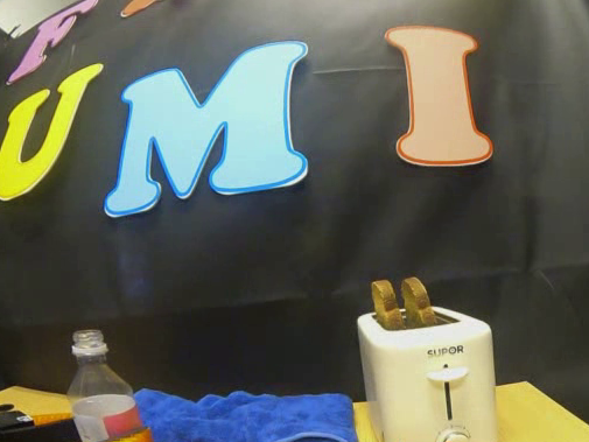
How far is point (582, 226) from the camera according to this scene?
43.9cm

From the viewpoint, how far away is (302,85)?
575 millimetres

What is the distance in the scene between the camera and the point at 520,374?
440mm

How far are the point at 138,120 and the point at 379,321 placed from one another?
1.798ft

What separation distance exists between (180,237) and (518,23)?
0.77 m

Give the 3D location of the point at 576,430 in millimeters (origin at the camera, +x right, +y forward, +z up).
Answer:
(285, 247, -248)

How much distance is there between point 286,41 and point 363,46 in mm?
136

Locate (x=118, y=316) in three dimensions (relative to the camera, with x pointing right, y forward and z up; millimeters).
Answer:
(-298, 544, -152)

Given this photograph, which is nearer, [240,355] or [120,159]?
[240,355]

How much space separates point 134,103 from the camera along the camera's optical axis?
616 millimetres

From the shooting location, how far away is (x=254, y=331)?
50.6 centimetres

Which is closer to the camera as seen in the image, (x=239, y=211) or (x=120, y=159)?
(x=239, y=211)

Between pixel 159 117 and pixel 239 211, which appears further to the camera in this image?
pixel 159 117

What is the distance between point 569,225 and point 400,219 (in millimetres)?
267

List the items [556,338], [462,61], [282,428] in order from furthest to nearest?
1. [462,61]
2. [556,338]
3. [282,428]

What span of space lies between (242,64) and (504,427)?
0.73 metres

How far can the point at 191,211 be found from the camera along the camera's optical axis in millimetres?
547

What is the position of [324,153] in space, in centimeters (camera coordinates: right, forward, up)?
(4.0, 54.1, 11.2)

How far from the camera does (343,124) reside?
551mm

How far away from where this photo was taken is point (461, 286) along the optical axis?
0.48m

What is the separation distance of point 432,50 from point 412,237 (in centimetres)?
39.1

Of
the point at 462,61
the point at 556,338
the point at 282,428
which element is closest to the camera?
the point at 282,428

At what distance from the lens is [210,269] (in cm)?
52.8
